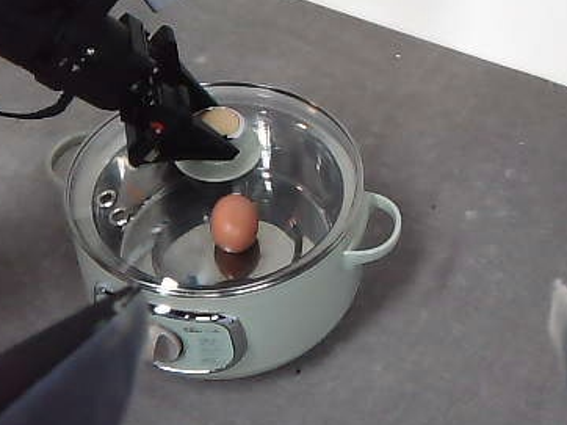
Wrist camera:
Question: Hey, which is nearer the camera, the egg at pixel (234,221) or pixel (223,322)?
Answer: Pixel (223,322) is the nearer one.

Question: distance from camera to pixel (180,276)?
Answer: It's about 66.4 centimeters away.

Question: Quick one: depth of pixel (312,251)?
Answer: It's roughly 54.4 centimeters from the lens.

Question: Where along the depth axis is pixel (133,39), counting from the camera?
Answer: That's 48.3 centimeters.

